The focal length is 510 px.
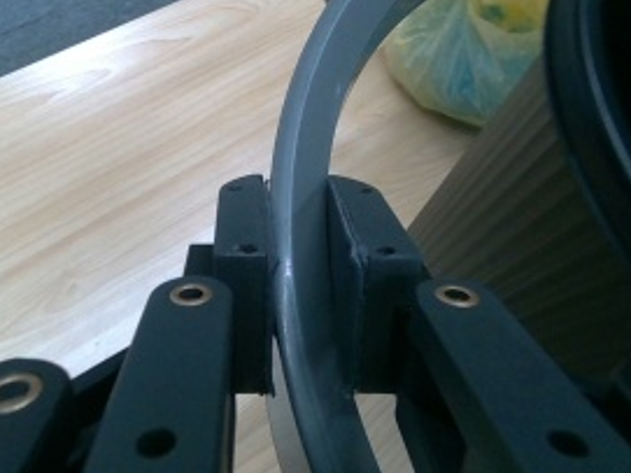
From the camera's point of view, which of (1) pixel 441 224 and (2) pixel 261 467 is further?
(2) pixel 261 467

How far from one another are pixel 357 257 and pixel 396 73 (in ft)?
1.43

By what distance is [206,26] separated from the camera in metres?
0.48

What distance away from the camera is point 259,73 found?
46.9 centimetres

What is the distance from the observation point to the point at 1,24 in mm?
1141

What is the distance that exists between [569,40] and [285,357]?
138 mm

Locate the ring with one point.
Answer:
(308,189)

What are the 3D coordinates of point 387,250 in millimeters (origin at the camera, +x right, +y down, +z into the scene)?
(12, 2, 84)

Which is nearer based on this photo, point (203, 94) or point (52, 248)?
point (52, 248)

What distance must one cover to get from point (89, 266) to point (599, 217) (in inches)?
12.82

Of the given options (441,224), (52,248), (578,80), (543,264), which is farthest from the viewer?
(52,248)

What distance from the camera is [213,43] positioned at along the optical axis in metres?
0.47

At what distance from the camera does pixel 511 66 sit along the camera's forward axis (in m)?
0.39

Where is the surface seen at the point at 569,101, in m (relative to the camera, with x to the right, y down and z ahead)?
(0.075, -0.040, 0.158)

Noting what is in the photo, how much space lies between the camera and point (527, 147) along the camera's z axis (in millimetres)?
203

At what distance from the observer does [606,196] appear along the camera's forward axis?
0.490ft

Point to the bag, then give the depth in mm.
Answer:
(471,36), 416 mm

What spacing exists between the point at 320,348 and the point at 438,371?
0.03m

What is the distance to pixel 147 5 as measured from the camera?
126.9 cm
